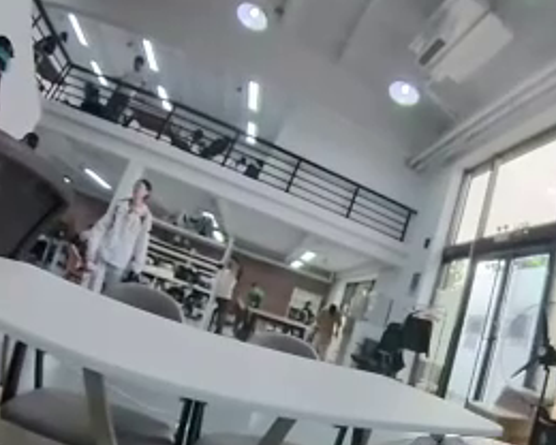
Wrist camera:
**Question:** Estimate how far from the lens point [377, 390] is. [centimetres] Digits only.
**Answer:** 66.3

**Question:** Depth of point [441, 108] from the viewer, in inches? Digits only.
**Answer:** 203.4

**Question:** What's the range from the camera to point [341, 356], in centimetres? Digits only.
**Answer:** 514.4

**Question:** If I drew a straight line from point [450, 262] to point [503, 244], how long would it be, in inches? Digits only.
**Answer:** 50.5

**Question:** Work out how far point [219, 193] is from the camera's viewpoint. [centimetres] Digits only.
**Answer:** 594.1

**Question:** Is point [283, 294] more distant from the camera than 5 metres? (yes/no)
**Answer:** Yes.

